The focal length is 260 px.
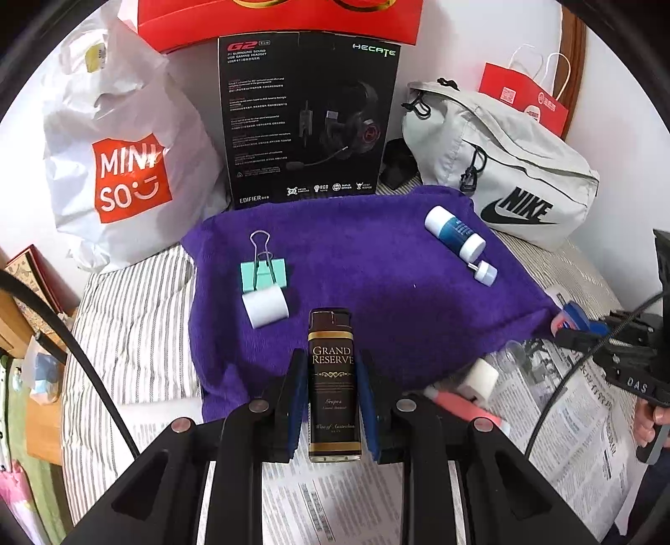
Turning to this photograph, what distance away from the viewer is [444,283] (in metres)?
0.256

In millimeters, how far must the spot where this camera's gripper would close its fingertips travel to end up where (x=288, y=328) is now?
88

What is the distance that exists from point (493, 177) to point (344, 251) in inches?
9.26

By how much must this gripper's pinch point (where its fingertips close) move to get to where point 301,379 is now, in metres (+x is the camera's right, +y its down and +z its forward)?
(-0.012, 0.000, -0.033)

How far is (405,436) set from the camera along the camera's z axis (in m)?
0.067

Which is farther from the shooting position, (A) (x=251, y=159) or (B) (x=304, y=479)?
(A) (x=251, y=159)

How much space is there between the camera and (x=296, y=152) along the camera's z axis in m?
0.284

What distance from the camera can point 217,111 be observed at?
0.718 ft

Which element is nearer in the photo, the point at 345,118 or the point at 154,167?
the point at 154,167

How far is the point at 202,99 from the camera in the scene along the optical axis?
0.202 m

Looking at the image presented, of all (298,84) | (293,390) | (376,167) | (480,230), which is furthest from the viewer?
(376,167)

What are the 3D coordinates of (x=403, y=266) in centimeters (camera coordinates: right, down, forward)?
(7.7, -2.7, 26.7)

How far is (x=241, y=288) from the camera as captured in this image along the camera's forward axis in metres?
0.233

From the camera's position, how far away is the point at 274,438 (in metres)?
0.067

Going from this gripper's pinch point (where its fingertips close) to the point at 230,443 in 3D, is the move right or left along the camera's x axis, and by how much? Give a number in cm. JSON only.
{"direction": "left", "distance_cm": 2.8}

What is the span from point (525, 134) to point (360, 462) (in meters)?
0.473

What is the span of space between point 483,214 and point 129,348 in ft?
1.545

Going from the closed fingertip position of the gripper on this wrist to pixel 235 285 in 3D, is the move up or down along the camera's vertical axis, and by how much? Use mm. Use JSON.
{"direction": "up", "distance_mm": 41}

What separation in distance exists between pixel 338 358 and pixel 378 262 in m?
0.166

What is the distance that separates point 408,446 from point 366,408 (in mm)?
26

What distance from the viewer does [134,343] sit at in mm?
189

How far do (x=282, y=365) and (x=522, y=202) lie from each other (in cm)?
37.7

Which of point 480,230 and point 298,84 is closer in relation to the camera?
point 298,84

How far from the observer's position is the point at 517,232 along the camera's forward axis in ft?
1.066

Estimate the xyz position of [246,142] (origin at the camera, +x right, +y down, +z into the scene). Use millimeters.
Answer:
(-100, -176, 253)

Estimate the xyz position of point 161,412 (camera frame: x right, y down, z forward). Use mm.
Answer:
(-134, 94, 153)

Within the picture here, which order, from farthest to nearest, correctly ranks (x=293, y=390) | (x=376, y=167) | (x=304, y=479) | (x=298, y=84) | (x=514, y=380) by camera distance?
1. (x=376, y=167)
2. (x=298, y=84)
3. (x=514, y=380)
4. (x=304, y=479)
5. (x=293, y=390)
